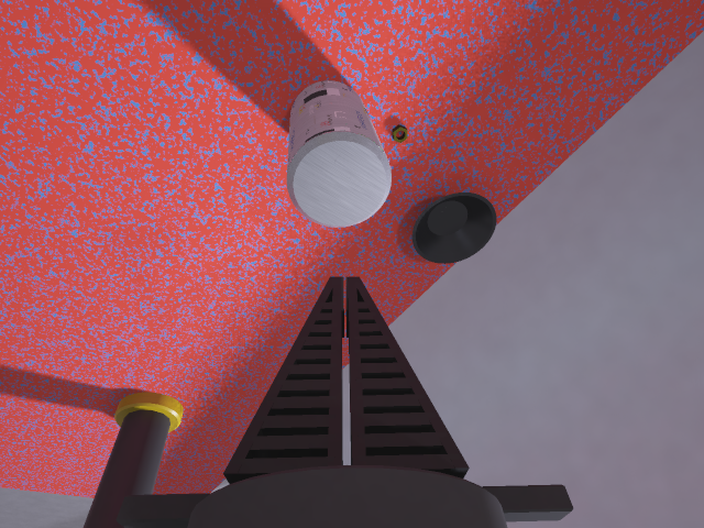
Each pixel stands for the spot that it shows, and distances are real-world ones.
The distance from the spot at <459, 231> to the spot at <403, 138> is 129 mm.
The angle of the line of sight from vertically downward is 40 degrees.
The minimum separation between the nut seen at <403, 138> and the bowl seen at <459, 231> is 63 mm.
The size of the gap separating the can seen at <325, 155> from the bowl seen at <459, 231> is 85 mm.
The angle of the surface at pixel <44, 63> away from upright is 90 degrees.
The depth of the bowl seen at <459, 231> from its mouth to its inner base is 22 mm.
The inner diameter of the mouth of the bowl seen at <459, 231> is 80 mm.
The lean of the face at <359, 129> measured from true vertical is 0 degrees.
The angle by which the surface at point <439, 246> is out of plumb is 40 degrees.
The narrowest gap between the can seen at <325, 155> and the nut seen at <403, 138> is 24 mm.
